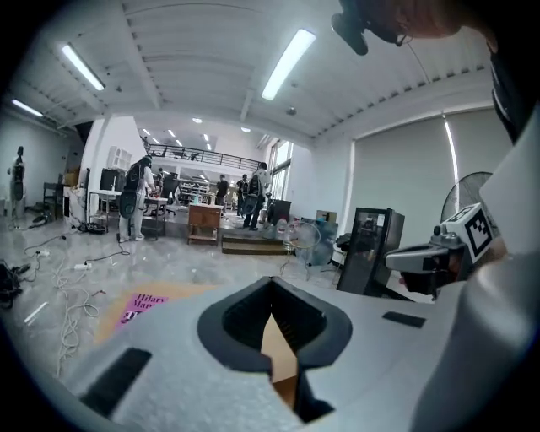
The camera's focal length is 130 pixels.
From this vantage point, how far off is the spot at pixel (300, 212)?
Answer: 3.518 meters
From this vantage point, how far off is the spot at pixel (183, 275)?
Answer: 1.239 meters
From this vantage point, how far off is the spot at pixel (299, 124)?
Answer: 2.584 meters
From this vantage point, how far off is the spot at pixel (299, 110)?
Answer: 2.089 meters
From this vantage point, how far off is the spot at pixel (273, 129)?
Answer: 2.688 meters
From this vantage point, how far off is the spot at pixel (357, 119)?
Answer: 1.784 meters
